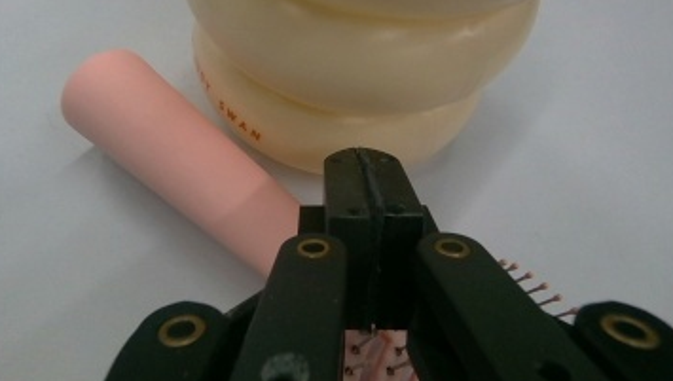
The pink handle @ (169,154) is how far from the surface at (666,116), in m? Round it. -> The distance is about 0.20 meters.
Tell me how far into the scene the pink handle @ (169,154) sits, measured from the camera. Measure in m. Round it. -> The camera is 0.11 meters from the pink handle @ (169,154).
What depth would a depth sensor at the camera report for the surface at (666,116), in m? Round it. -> Around 0.18 meters.
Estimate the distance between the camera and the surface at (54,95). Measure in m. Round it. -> Close to 0.14 meters.
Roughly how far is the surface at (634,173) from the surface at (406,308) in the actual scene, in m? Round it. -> I get 0.13 meters.
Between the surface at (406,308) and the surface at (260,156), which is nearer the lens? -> The surface at (406,308).
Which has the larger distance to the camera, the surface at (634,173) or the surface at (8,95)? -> The surface at (634,173), it's more distant.
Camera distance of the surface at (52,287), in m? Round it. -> Its depth is about 0.11 meters.
